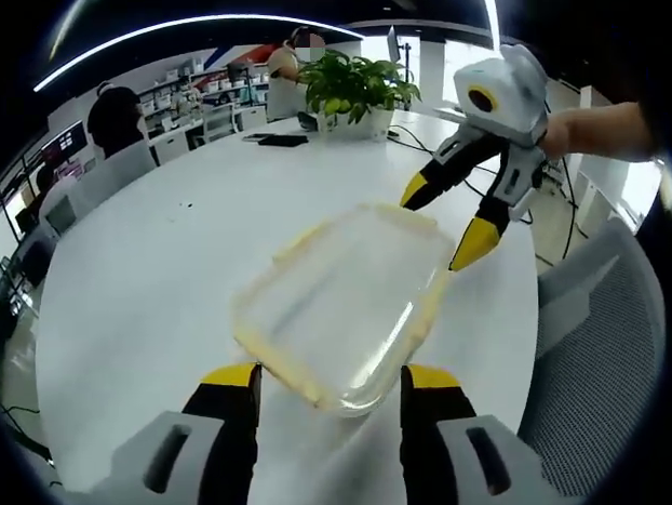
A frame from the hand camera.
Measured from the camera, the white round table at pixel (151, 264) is 0.258 metres away.
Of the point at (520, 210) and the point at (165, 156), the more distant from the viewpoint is the point at (165, 156).
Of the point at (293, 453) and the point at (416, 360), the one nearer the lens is the point at (293, 453).
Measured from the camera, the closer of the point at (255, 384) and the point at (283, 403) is the point at (255, 384).
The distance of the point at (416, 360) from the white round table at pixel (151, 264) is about 0.361 metres.
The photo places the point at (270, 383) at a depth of 0.156 metres.
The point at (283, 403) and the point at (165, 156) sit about 3.047 metres from each other.
